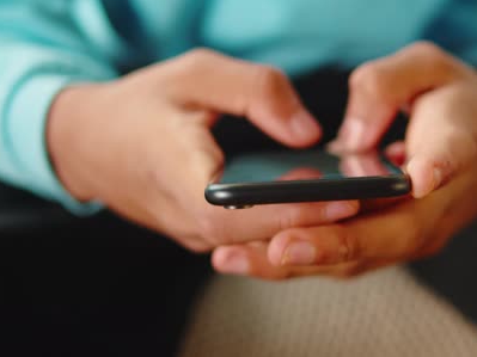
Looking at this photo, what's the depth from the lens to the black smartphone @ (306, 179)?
Approximately 22.6 cm
